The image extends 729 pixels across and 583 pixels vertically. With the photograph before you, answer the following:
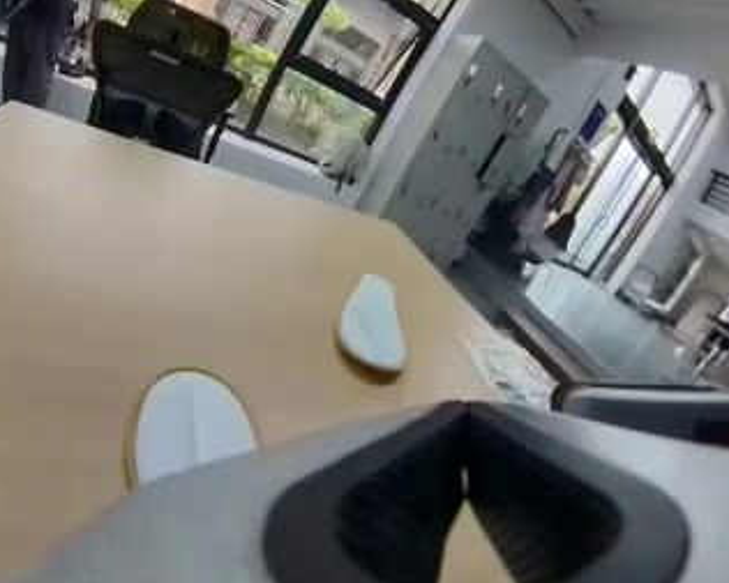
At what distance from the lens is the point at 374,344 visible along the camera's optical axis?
0.463m

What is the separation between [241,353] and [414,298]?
37.8cm

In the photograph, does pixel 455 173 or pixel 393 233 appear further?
pixel 455 173

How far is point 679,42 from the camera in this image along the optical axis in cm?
142.9

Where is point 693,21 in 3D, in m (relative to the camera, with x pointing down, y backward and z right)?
(-1.838, -1.222, 2.224)

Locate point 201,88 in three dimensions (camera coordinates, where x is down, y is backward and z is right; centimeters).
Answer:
(-62.7, -98.9, -55.9)

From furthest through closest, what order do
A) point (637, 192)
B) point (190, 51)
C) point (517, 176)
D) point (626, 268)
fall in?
point (626, 268) > point (637, 192) > point (517, 176) > point (190, 51)

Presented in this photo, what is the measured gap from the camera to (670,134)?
3.743 m

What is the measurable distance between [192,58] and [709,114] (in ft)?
24.663

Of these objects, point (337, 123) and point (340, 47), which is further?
point (337, 123)

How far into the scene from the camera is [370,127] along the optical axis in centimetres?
265.9

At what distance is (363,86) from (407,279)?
2329 millimetres

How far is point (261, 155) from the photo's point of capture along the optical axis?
2.326 m

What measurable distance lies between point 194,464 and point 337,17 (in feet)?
9.072

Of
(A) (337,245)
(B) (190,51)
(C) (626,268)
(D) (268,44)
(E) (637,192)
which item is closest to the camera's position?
(A) (337,245)

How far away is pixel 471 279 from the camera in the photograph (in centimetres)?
314.7

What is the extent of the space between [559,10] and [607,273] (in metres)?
4.813

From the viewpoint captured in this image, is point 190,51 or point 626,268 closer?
point 190,51

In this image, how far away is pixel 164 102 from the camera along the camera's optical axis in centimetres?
103.0

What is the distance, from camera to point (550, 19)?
2.081 metres

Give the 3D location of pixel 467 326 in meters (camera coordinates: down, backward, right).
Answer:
(0.072, -0.665, 0.200)

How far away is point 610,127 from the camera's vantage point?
10.953 feet

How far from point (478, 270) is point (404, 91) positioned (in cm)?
176.8
